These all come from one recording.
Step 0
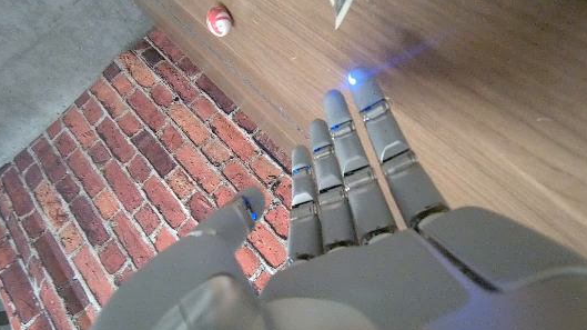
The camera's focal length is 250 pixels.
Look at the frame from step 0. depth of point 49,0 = 76.7 cm
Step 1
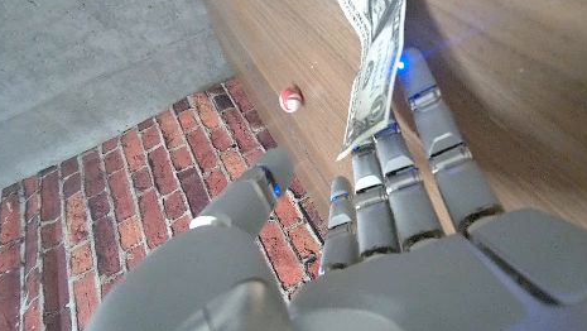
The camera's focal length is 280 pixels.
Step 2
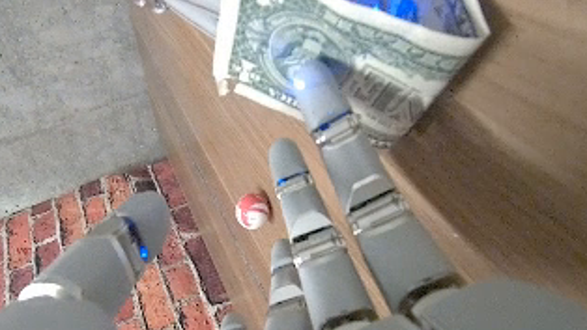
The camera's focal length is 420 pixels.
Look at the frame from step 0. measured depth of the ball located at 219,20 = 33.4 cm
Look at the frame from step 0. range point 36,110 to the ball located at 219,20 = 98.3 cm
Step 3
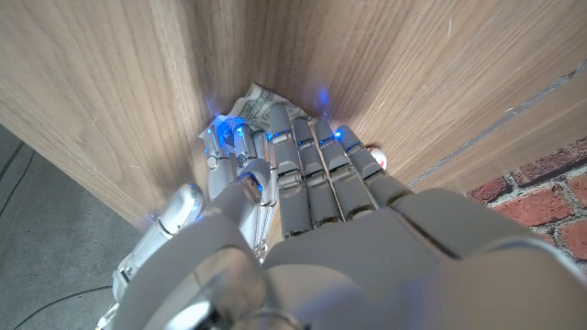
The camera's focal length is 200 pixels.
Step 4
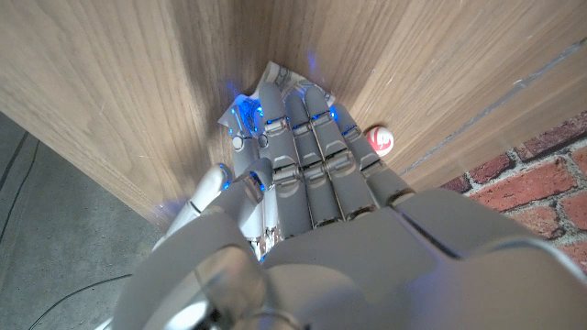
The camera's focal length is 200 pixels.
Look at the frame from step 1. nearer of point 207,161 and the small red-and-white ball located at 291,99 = the small red-and-white ball located at 291,99
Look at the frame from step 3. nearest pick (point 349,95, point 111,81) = point 111,81
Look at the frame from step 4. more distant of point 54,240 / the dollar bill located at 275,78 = point 54,240
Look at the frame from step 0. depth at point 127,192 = 76.8 cm
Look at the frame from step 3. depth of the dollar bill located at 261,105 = 15.0 cm
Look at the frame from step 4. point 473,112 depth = 27.2 cm
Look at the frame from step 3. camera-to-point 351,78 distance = 15.5 cm
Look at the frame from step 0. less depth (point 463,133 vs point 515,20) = point 515,20
